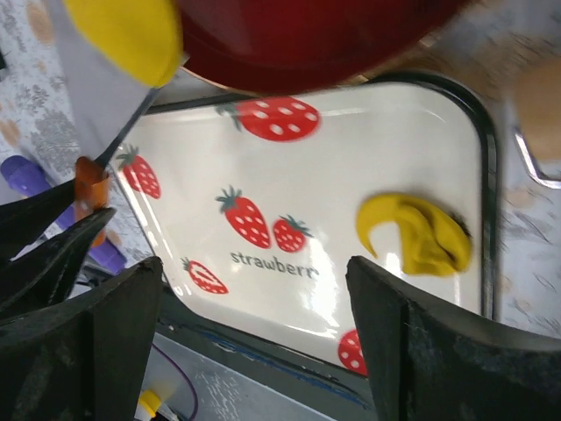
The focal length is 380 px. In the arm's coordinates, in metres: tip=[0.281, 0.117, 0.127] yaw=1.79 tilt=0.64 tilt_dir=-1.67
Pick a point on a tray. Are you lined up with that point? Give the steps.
Tray: at (195, 155)
Going straight down, the gripper lands at: (372, 139)
Offset right in the image ≈ -0.152 m
Offset up in the image ≈ -0.061 m
Image right, in the arm's axes = (cos(yaw), sin(yaw)) = (cos(1.79), sin(1.79)) = (-0.217, 0.976)
Image up, in the arm's axes = (-sin(yaw), cos(yaw)) = (-0.976, -0.217)
Move = offset right × image right + offset up × image up = -0.152 × (-0.217, 0.976) + (-0.061) × (-0.976, -0.217) = (0.093, -0.135) m
New position = tip + move = (0.281, 0.117) + (0.093, -0.135) = (0.374, -0.018) m
Distance to move = √(0.093² + (-0.135)²) = 0.164 m
Lined up (within 0.02 m)? 0.164 ≥ 0.02, so no
